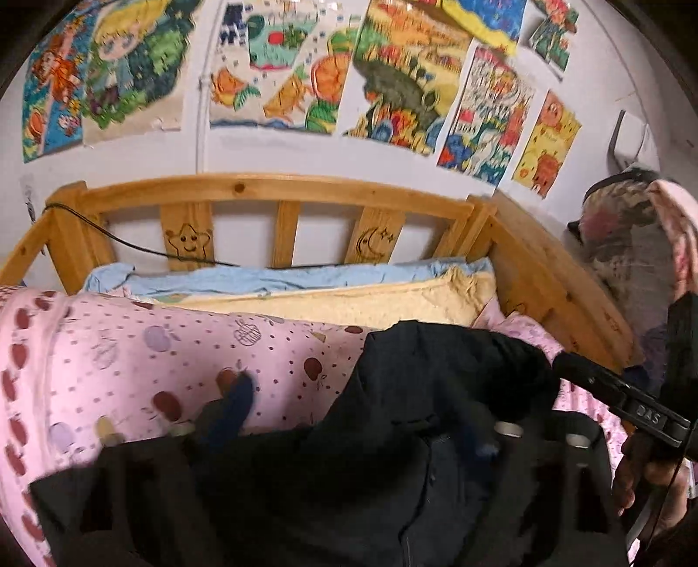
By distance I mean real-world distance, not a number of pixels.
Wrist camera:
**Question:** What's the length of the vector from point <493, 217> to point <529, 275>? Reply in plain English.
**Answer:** It's about 7.6 inches.

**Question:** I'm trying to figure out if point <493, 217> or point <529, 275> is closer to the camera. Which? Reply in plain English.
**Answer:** That's point <529, 275>.

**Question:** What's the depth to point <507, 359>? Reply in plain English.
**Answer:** 7.1 inches or so.

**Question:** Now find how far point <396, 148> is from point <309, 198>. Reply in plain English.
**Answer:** 9.4 inches

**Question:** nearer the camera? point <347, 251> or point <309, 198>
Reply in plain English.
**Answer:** Point <309, 198>, it seems.

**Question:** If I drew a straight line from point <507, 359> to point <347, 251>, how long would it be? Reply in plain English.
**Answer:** They're about 20.5 inches apart.

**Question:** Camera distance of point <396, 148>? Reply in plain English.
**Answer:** 21.2 inches or so.

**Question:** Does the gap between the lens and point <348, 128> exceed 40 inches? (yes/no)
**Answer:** No.

